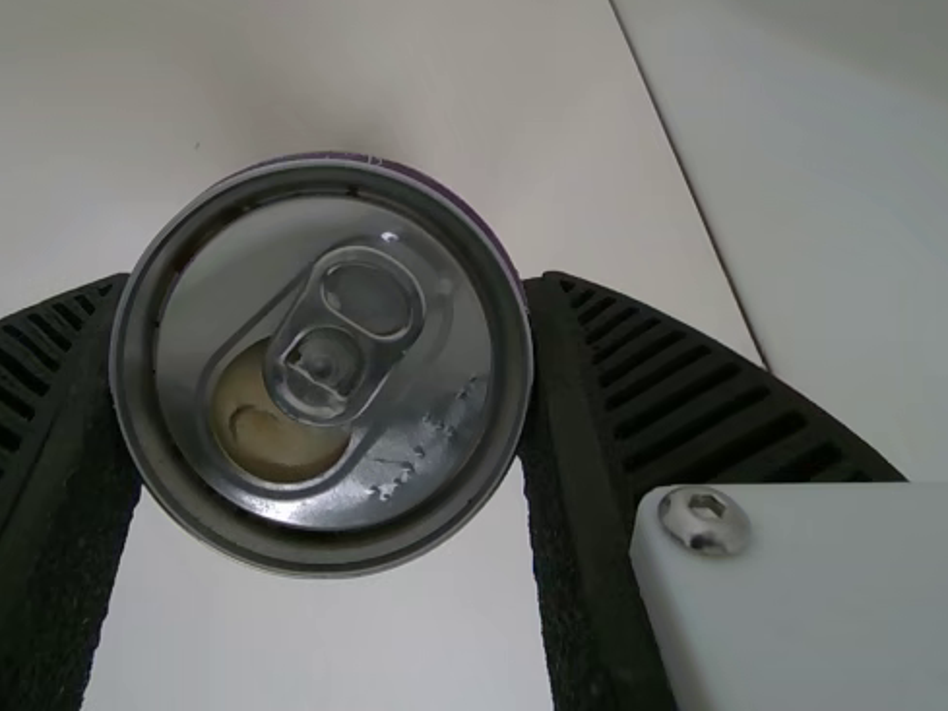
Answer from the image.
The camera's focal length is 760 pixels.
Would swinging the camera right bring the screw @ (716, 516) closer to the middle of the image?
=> yes
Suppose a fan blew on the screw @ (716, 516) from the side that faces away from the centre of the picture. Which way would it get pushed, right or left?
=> left
